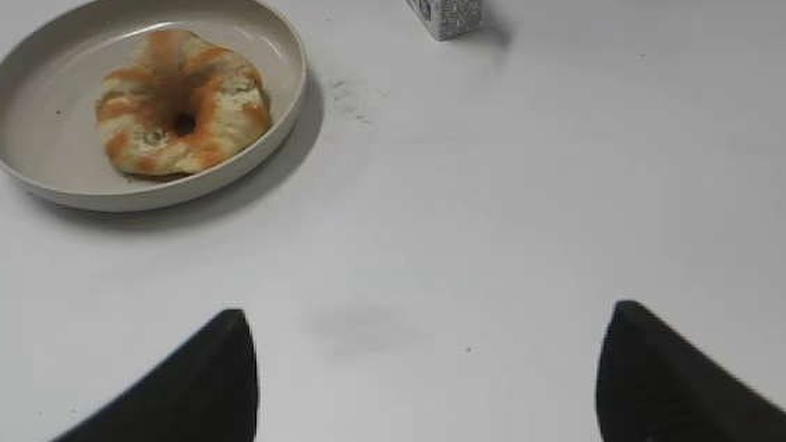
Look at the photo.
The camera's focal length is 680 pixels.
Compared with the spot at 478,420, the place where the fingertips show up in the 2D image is higher.
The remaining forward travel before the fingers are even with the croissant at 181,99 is 34.7 centimeters.
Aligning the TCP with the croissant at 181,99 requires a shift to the left.
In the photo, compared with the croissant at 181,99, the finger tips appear lower.
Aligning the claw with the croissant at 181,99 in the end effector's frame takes 15.7 centimeters to the left and 4.2 centimeters down.
